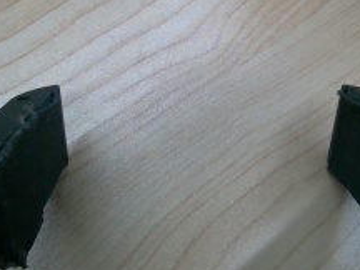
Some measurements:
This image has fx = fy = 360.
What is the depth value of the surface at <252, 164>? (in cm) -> 10.2
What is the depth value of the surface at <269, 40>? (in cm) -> 11.8
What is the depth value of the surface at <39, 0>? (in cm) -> 12.2
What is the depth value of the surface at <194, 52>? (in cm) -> 11.5
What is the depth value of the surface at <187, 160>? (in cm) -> 10.1
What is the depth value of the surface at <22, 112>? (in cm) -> 7.6
